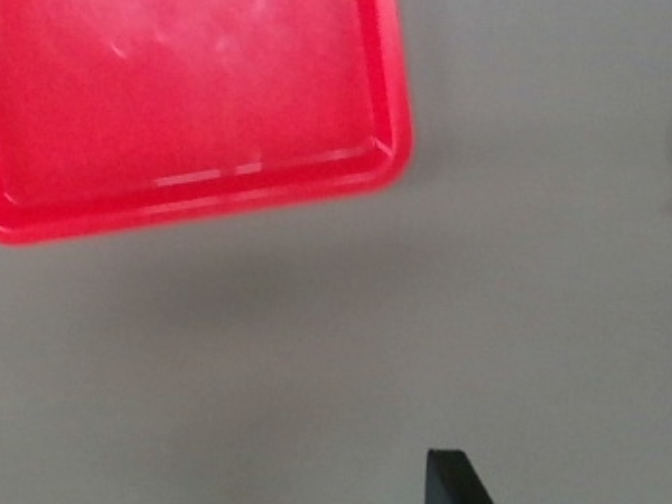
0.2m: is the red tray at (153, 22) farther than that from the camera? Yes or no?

yes

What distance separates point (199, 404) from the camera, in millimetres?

I'd say 624mm.

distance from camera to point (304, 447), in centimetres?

That's 64cm.

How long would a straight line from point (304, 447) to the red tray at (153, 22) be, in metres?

Around 0.37m, point to point.

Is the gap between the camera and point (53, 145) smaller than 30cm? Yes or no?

no

